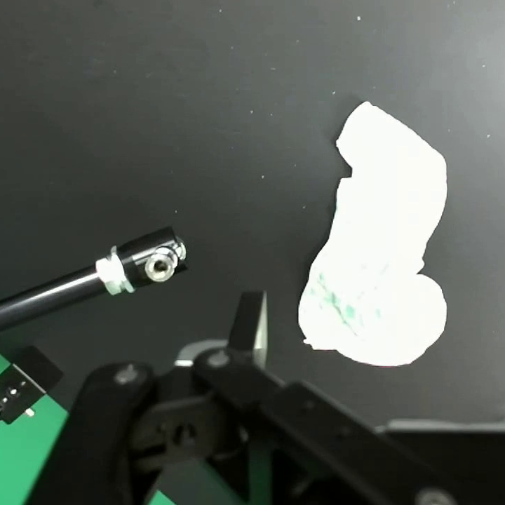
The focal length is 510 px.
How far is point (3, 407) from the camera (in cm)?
51.6
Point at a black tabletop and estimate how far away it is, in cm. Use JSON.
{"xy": [90, 141], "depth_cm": 45.8}
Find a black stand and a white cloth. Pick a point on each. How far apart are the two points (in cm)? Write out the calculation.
Black stand: at (23, 305), depth ≈ 31.6 cm
White cloth: at (381, 235), depth ≈ 46.6 cm
Gap in the image plane ≈ 24.5 cm
Depth gap = 46.6 - 31.6 = 15.0 cm
Total distance = sqrt(gap in the image plane^2 + depth gap^2) = sqrt(24.5^2 + 15.0^2) = 28.7 cm
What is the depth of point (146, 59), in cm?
43.2
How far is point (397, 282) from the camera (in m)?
0.480
